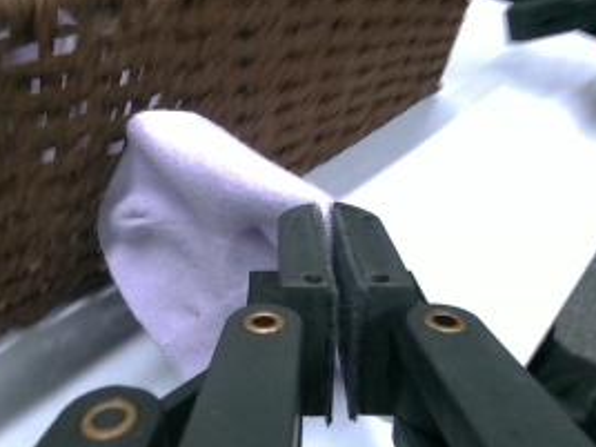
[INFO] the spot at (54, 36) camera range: 11.5cm
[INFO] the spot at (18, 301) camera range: 15.8cm
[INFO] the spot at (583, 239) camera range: 26.2cm
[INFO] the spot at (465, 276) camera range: 23.1cm
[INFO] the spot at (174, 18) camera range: 13.8cm
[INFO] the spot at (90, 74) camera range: 12.8cm
